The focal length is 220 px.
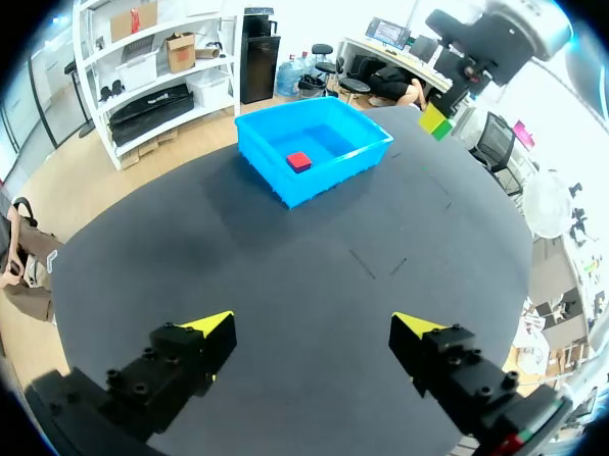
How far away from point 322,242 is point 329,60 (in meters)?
2.577

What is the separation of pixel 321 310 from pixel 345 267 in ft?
0.220

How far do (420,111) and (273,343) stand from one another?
2.881 ft

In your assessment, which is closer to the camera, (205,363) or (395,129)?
(205,363)

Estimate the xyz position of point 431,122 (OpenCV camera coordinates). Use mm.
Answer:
(141, -121, 190)

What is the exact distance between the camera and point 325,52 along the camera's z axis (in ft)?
5.746

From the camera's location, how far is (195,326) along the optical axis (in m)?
0.078

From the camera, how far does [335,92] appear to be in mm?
2078

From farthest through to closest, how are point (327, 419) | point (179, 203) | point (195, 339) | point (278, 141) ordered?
point (278, 141)
point (179, 203)
point (327, 419)
point (195, 339)

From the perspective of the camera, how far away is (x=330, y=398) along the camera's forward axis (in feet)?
0.601

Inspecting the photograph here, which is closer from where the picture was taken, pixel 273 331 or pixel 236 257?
pixel 273 331

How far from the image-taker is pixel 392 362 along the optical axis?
214 mm

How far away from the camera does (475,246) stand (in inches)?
13.44

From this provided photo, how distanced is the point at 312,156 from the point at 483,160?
5.005 feet

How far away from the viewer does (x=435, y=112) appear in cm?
17.5

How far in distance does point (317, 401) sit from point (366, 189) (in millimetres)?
329

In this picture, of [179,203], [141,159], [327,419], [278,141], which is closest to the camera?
[327,419]

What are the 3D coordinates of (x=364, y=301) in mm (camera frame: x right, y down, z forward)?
(76, 93, 255)

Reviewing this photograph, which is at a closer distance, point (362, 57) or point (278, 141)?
point (278, 141)

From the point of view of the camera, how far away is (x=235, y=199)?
0.306m

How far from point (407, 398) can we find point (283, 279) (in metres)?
0.231

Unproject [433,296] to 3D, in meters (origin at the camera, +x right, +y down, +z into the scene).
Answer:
(0.195, 0.102, 0.271)

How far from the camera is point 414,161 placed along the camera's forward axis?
1.447 feet
